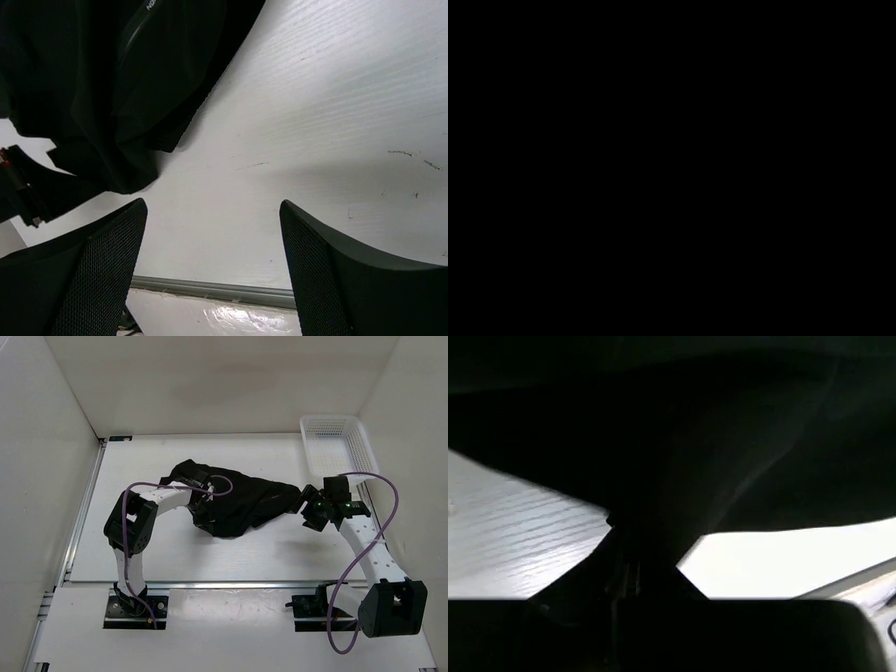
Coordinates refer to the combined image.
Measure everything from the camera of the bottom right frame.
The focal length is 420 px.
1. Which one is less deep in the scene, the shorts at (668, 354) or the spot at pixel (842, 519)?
That would be the shorts at (668, 354).
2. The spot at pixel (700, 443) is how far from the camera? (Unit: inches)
5 inches from the camera.
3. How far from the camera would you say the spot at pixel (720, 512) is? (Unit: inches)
Looks like 7 inches.
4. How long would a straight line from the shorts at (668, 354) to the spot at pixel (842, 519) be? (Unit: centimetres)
Just about 14 centimetres.
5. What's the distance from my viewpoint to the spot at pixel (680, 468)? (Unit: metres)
About 0.14 metres.
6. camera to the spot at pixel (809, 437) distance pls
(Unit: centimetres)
That's 16 centimetres.
